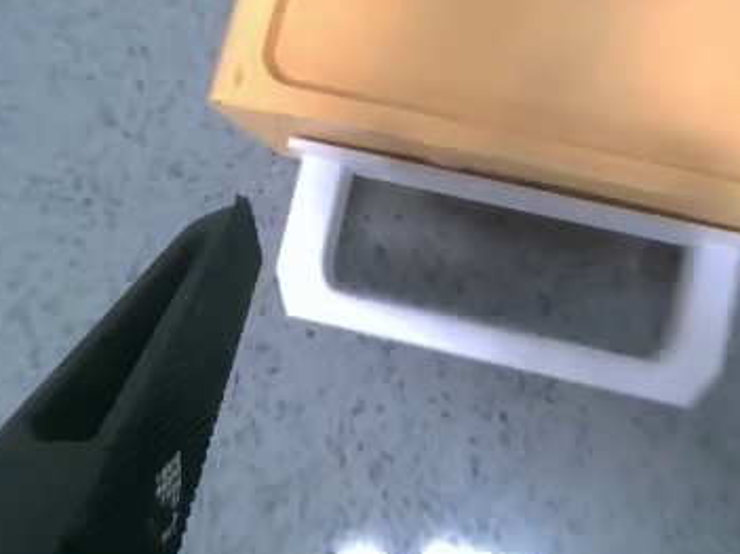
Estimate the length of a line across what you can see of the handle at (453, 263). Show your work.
Actual size ~ 14.6 cm
Edges: (288, 227), (731, 324)
Size in pixels = sqrt((731 - 288)**2 + (324 - 227)**2) = 453 px
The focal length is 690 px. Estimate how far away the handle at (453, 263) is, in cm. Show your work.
Distance = focal length * actual size / size in pixels = 690 * 14.6 / 453 = 22.2 cm
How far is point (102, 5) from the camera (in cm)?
28.2
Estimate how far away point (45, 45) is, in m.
0.282
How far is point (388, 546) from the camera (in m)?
0.257
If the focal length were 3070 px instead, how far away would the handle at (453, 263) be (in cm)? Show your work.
Distance = focal length * actual size / size in pixels = 3070 * 14.6 / 453 = 98.9 cm
